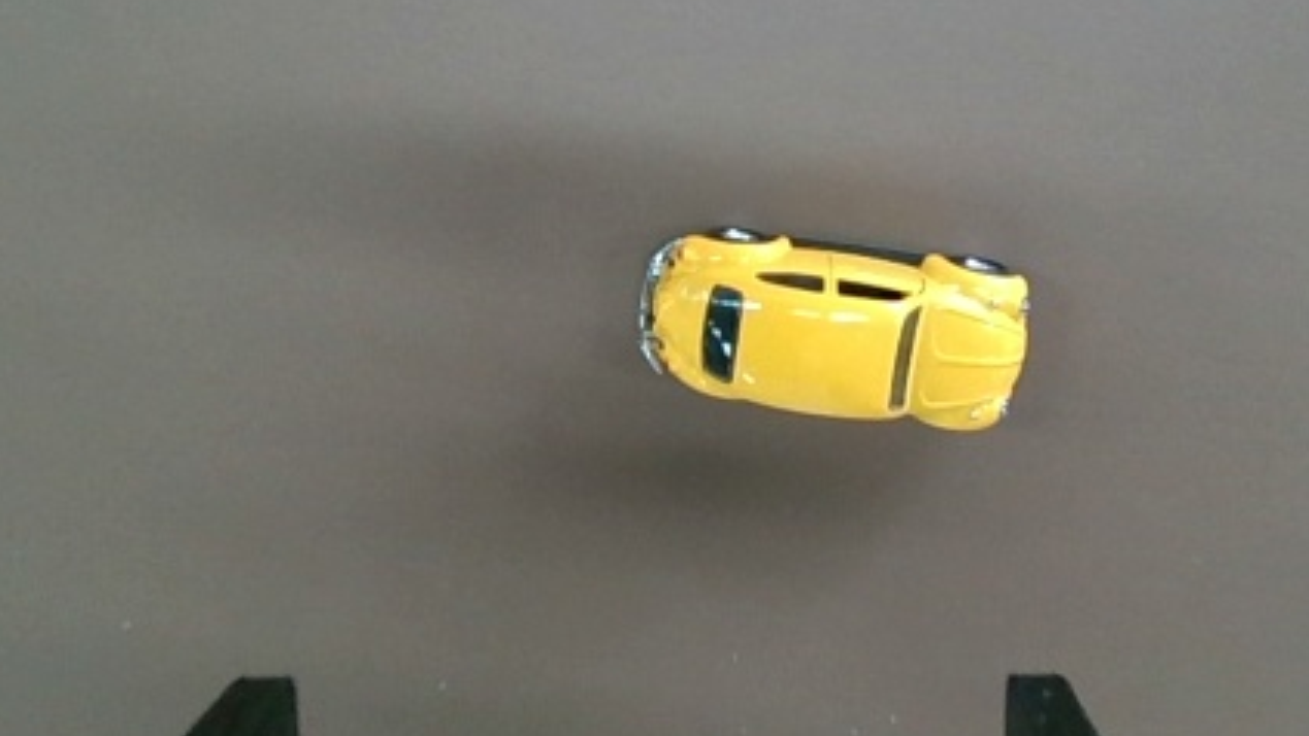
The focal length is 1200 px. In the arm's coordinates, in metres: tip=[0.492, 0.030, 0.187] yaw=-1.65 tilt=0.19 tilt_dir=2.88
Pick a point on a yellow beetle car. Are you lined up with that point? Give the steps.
Yellow beetle car: pixel (765, 320)
Going straight down, the gripper lands at: (713, 302)
Offset right in the image ≈ 0.013 m
Offset up in the image ≈ -0.003 m
Image right, in the arm's axes = (cos(yaw), sin(yaw)) = (cos(-1.65), sin(-1.65)) = (-0.079, -0.997)
Image up, in the arm's axes = (-sin(yaw), cos(yaw)) = (0.997, -0.079)
Move = offset right × image right + offset up × image up = 0.013 × (-0.079, -0.997) + (-0.003) × (0.997, -0.079) = (-0.004, -0.013) m
Target = tip + move = (0.492, 0.030) + (-0.004, -0.013) = (0.488, 0.017) m
Distance to move = √((-0.004)² + (-0.013)²) = 0.014 m
Lined up (within 0.02 m)? 0.014 < 0.02, so yes
